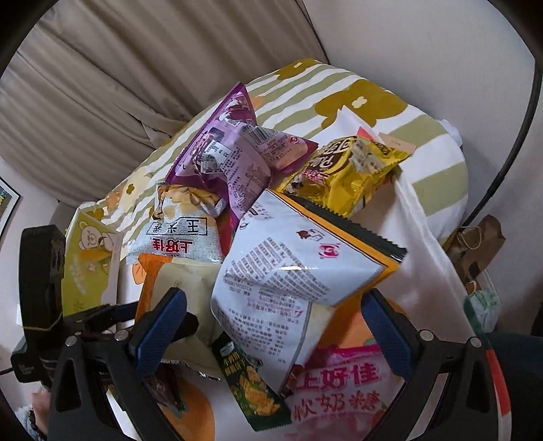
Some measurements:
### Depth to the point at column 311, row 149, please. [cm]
Around 20.5 cm

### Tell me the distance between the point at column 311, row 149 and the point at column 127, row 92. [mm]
Around 1214 mm

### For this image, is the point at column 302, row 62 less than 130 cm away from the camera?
Yes

